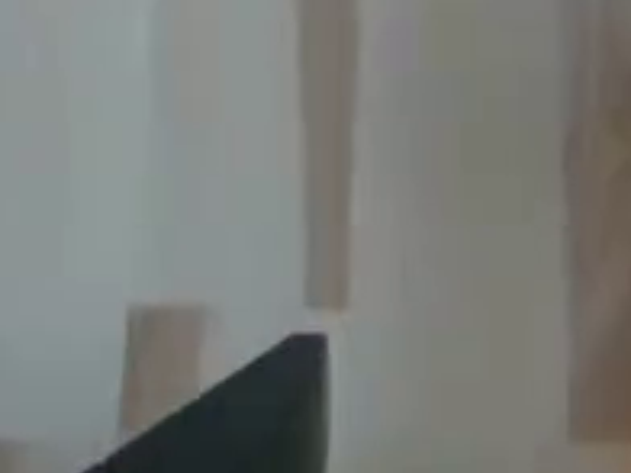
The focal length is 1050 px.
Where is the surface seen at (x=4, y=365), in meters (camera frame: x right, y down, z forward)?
(-0.061, 0.026, 0.218)

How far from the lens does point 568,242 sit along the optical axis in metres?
0.212

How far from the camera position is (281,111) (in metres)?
0.226

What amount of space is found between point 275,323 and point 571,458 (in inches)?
2.54

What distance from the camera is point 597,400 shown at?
20.4 cm

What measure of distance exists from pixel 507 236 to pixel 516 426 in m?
0.039

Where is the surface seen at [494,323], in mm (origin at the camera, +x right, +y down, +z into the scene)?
(36, 17, 210)

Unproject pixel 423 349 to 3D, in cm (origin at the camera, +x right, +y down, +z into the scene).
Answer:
(2.2, 2.2, 21.0)

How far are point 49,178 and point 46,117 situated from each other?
14 mm

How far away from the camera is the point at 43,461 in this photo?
0.698 feet

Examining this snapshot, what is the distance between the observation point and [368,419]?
0.208 meters

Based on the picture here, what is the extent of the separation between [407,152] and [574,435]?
67 mm

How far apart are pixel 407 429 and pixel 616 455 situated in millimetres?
41

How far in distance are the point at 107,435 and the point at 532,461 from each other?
0.083 m

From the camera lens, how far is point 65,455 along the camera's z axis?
0.697 ft

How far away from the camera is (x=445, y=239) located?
215 mm

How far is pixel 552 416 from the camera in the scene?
20.4cm

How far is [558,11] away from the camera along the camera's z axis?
8.87 inches
